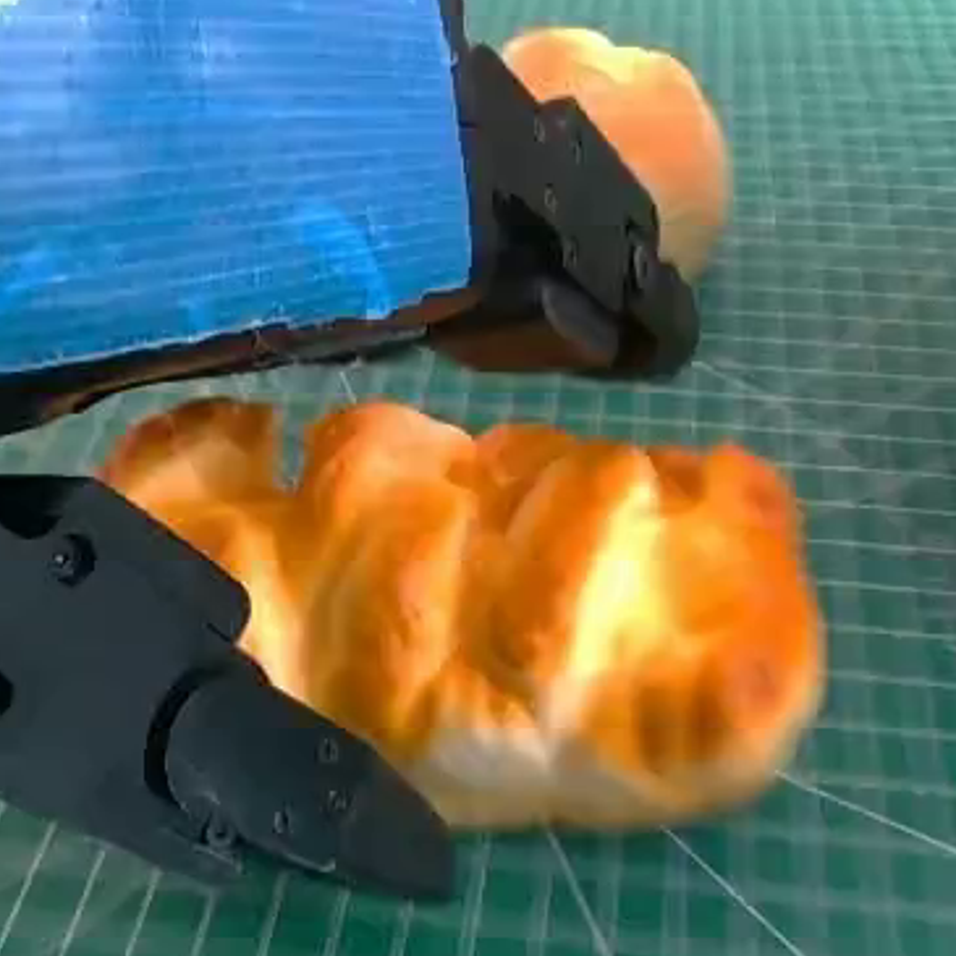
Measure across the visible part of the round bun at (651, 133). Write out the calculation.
Physical size ≈ 5.5 cm
Opposite edges: (565, 28), (724, 222)
Apparent size = √((724 - 565)² + (222 - 28)²) = 251 px
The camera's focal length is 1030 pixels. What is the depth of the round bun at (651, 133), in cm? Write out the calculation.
Distance = focal length · physical size / apparent size = 1030 · 5.5 / 251 = 22.6 cm
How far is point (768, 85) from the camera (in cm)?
31.0
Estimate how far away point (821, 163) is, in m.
0.278
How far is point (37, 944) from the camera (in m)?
0.146
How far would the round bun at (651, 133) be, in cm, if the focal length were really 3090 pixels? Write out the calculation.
Distance = focal length · physical size / apparent size = 3090 · 5.5 / 251 = 67.7 cm
